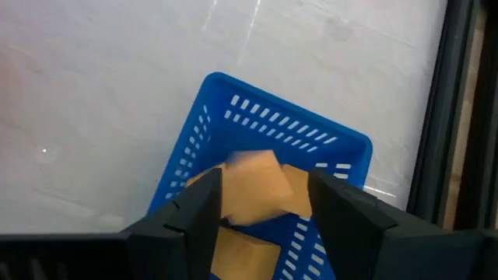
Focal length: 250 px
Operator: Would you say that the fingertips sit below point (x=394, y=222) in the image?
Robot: no
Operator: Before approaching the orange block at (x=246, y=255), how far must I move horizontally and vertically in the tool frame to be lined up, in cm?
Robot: left 1.1, then down 7.3
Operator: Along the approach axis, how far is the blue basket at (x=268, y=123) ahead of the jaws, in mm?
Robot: 74
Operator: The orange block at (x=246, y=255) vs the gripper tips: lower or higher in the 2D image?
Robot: lower
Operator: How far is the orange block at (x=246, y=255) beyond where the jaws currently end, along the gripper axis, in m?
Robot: 0.031
